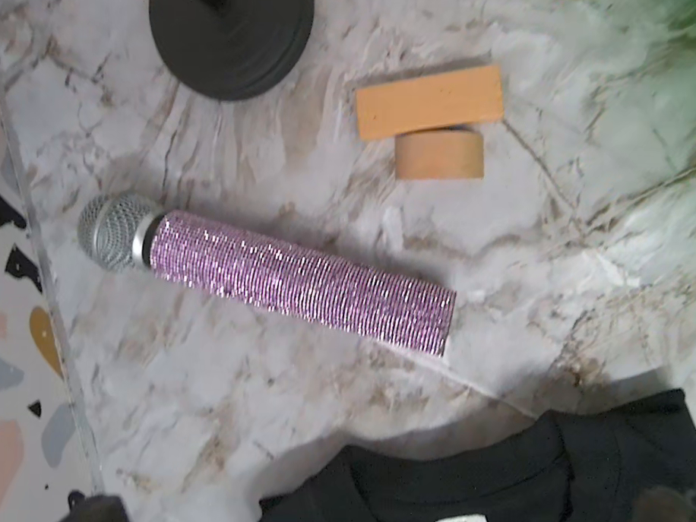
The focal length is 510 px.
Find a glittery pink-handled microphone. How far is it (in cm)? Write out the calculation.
Location: (280, 276)
Opposite edges: (80, 221), (451, 317)
Apparent size = sqrt((451 - 80)^2 + (317 - 221)^2) = 383 px
Actual size ≈ 22.9 cm
Depth = focal length * actual size / apparent size = 510 * 22.9 / 383 = 30.5 cm
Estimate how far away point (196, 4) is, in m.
0.33
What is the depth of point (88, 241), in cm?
31.0
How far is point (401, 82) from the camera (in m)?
0.30
